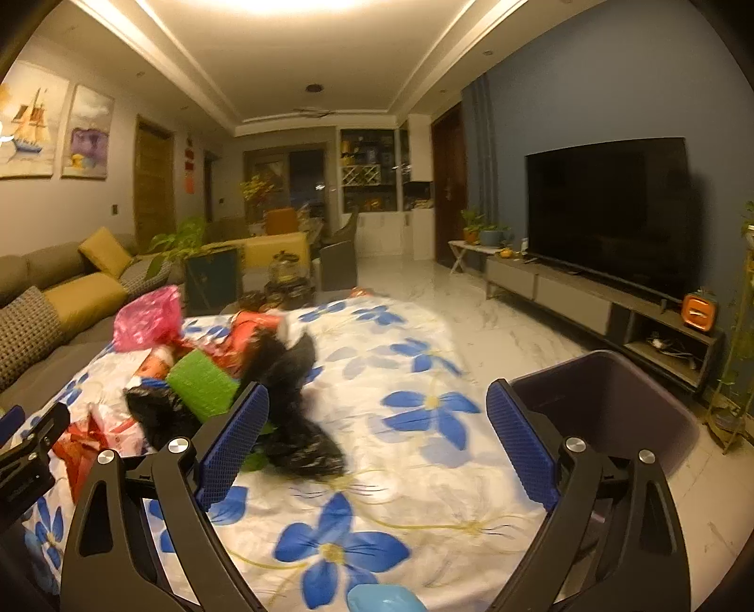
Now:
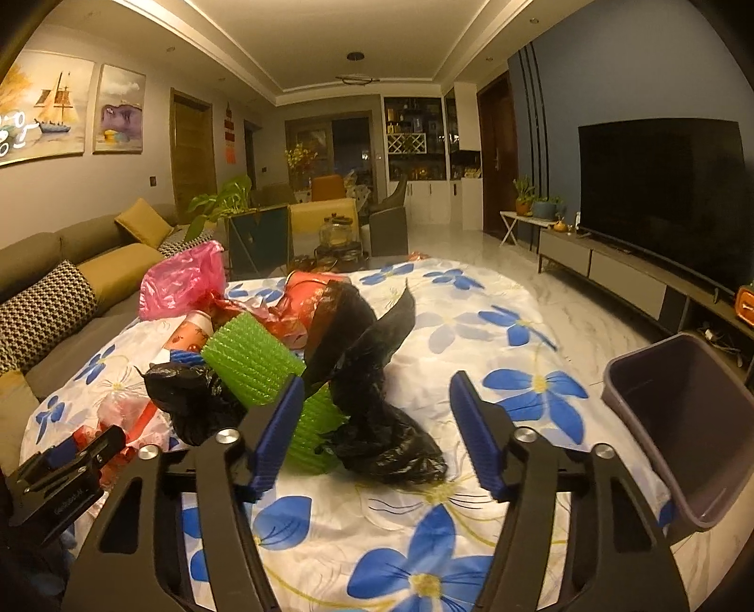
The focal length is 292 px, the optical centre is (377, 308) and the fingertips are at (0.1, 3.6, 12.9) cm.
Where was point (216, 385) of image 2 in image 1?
[177, 404]
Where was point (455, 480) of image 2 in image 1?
[351, 474]
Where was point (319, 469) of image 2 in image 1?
[254, 466]
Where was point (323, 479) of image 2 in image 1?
[257, 473]
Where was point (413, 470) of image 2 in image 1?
[319, 465]
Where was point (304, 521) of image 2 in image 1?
[242, 504]
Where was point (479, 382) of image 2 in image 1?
[378, 402]
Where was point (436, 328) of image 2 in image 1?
[350, 359]
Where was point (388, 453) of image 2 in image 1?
[299, 452]
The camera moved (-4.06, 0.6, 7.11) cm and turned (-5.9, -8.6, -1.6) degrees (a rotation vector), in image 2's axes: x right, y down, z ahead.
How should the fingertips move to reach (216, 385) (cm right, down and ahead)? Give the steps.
Match in image 1: (177, 404)
Lens distortion: too large to triangulate
Estimated depth: about 20.9 cm
Right of the camera: about -13.3 cm
Down from the camera: about 6.4 cm
From the fingertips = (right, down, depth) - fingertips = (-13.3, 6.4, 20.9) - (0.1, 3.6, 12.9) = (-13.4, 2.8, 8.0) cm
Between the fingers? no
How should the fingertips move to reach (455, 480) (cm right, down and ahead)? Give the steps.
Match in image 1: (351, 474)
Lens distortion: too large to triangulate
Estimated depth: about 15.6 cm
Right of the camera: about 4.9 cm
Down from the camera: about 10.9 cm
From the fingertips = (right, down, depth) - fingertips = (4.9, 10.9, 15.6) - (0.1, 3.6, 12.9) = (4.8, 7.3, 2.7) cm
Between the fingers? no
